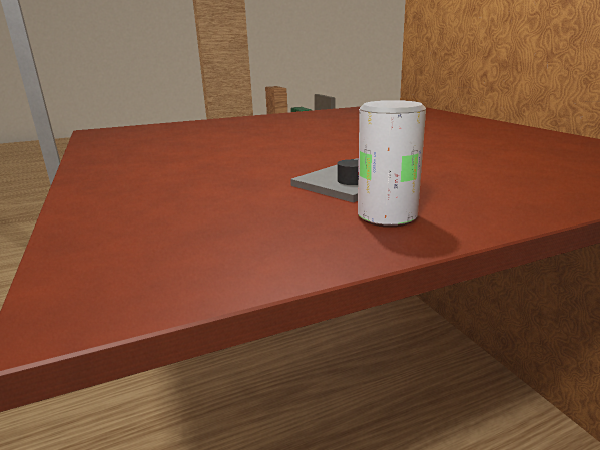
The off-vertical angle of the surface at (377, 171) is 0°.
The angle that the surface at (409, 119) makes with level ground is 90°.
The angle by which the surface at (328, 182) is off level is 1°.
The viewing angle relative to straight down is 67°.
